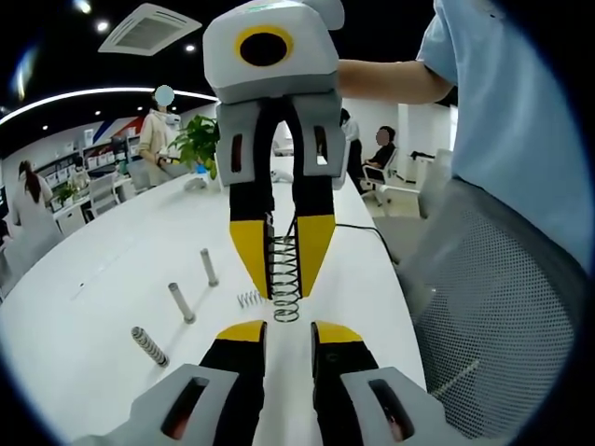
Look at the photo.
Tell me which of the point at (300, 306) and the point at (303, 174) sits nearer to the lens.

Pretty sure it's the point at (303, 174).

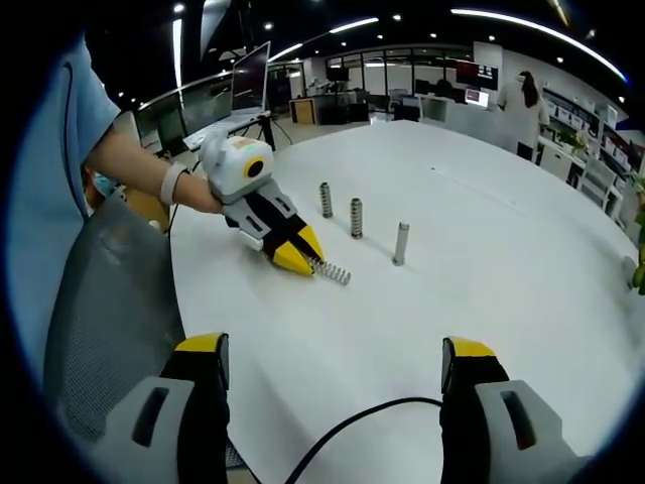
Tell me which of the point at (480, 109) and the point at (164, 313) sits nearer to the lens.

Pretty sure it's the point at (164, 313).

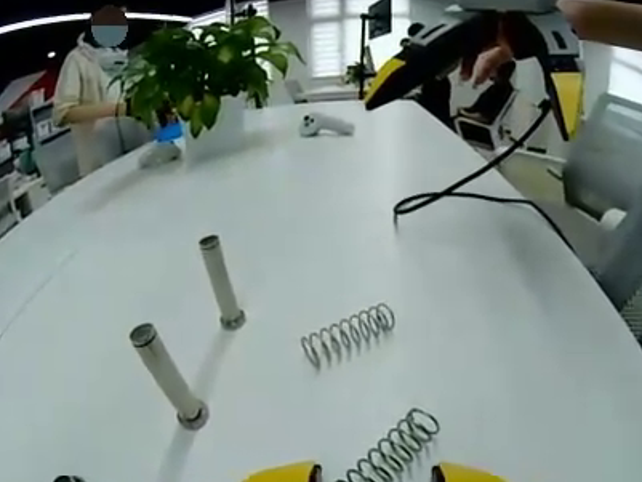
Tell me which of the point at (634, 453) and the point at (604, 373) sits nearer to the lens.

Pretty sure it's the point at (634, 453).

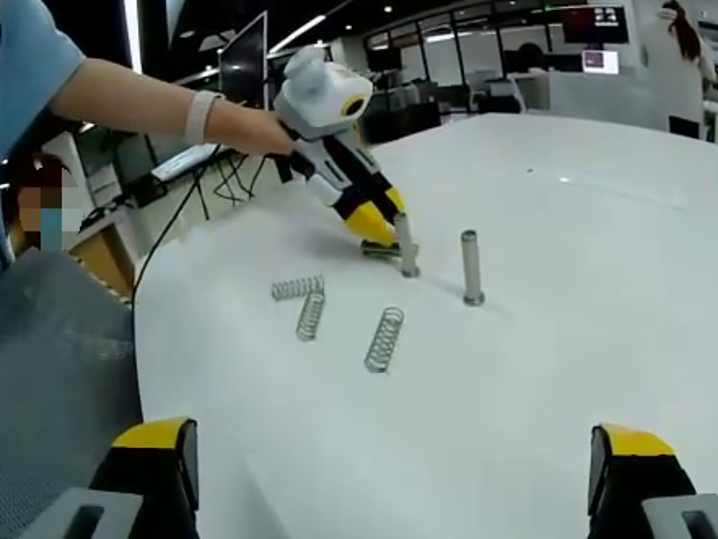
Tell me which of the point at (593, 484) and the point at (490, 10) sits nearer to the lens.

Pretty sure it's the point at (593, 484).

